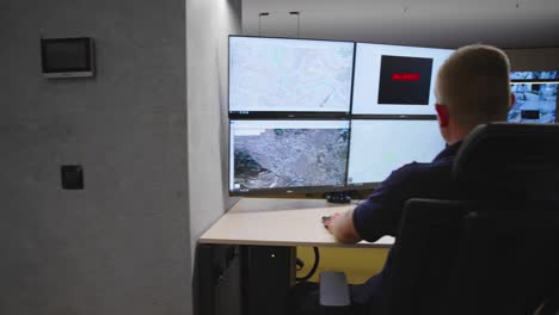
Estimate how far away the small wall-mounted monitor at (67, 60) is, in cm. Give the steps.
Edge pixels: (40, 57), (94, 57)
Actual span ≈ 20.9 cm
Span in the image = 94 − 40 = 54 px
Focal length ≈ 380 px
Distance = focal length × actual span ÷ span in the image = 380 × 20.9 ÷ 54 = 147.1 cm
